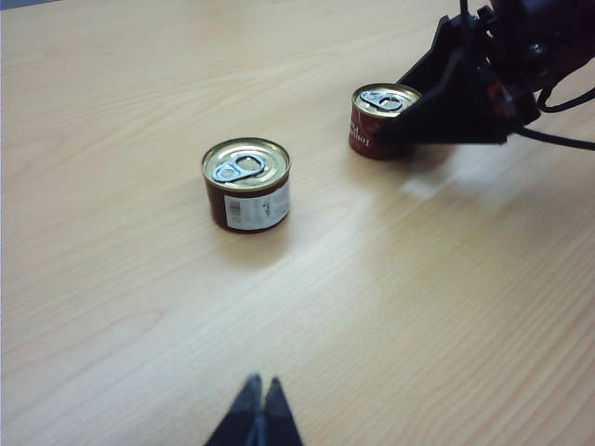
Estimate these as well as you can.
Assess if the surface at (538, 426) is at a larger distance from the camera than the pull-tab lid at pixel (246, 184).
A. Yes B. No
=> B. No
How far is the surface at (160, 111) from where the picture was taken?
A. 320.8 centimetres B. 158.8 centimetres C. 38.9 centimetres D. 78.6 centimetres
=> C. 38.9 centimetres
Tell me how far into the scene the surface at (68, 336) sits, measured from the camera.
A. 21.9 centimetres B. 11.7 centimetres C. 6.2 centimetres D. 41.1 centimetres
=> A. 21.9 centimetres
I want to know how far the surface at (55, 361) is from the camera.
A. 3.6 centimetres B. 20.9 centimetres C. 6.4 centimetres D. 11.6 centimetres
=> B. 20.9 centimetres
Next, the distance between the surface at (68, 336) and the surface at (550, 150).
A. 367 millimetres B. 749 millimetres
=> A. 367 millimetres
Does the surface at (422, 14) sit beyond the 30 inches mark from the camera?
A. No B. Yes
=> A. No
